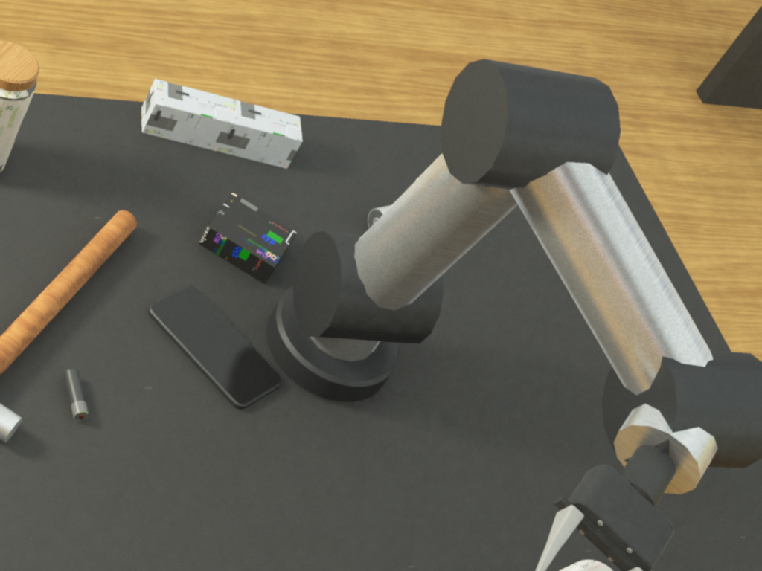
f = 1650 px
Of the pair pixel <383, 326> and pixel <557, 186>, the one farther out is pixel <383, 326>.
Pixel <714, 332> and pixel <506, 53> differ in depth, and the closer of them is pixel <714, 332>.
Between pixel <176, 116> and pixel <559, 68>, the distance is 5.9 feet.
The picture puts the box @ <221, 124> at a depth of 6.0 feet.
